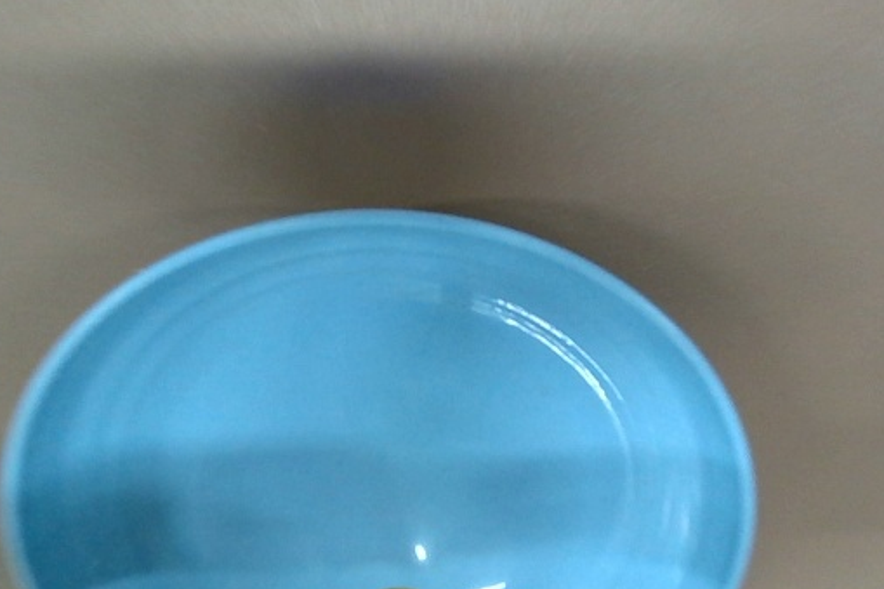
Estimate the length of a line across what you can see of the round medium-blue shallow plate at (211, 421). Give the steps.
True size: about 18.5 cm
Opposite edges: (2, 457), (751, 470)
Size in pixels = sqrt((751 - 2)^2 + (470 - 457)^2) = 749 px
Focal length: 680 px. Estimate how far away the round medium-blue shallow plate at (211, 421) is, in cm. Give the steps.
Depth = focal length * true size / size in pixels = 680 * 18.5 / 749 = 16.8 cm
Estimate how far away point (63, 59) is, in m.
0.143
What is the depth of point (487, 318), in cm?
16.7
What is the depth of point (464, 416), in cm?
18.1
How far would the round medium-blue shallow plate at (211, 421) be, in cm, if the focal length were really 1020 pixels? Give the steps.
Depth = focal length * true size / size in pixels = 1020 * 18.5 / 749 = 25.2 cm
